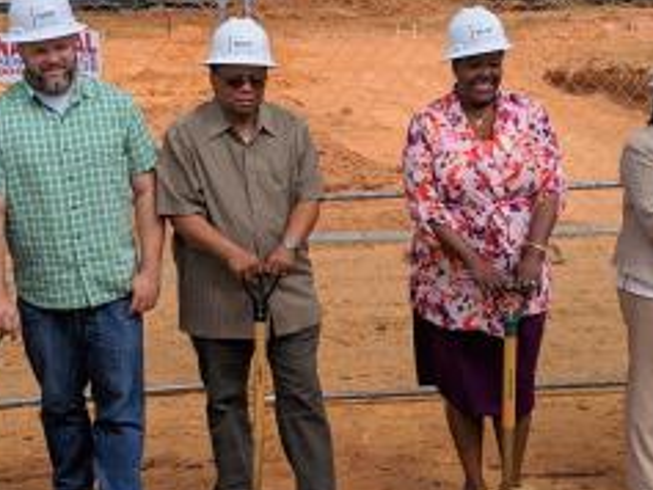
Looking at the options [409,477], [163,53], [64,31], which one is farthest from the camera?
[163,53]

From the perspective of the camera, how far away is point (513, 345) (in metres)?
5.65

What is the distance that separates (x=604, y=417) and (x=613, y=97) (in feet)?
50.6

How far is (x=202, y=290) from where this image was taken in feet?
18.7

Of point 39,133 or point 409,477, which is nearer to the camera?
point 39,133

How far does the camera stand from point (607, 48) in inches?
977

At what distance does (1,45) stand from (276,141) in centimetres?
180

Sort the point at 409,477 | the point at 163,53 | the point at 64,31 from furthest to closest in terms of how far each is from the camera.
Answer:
the point at 163,53, the point at 409,477, the point at 64,31

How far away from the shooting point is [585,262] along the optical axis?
37.6ft

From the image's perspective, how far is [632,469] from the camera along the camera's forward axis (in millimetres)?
6153

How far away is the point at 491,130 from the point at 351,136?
13.8m

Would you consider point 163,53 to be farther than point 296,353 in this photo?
Yes

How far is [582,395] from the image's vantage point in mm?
8041

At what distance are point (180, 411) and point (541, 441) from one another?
6.37 ft

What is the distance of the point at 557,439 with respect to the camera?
7257mm

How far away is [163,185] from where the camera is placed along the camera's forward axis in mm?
5591

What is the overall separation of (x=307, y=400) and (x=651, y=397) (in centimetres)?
133

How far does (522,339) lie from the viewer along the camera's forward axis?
5833 mm

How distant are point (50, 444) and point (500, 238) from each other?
72.9 inches

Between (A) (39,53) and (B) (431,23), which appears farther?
(B) (431,23)

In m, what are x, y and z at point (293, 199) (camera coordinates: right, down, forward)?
(-0.12, -0.16, 5.66)

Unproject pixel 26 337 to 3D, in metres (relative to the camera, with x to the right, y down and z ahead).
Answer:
(-1.08, 0.33, 5.68)

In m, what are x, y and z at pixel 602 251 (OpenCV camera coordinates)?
(2.09, 0.05, 11.87)
